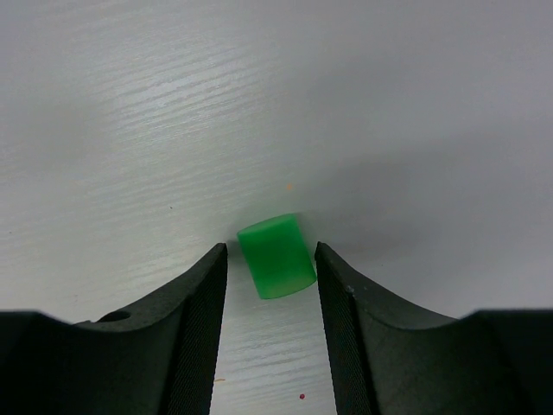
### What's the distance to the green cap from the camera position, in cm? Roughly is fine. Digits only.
14

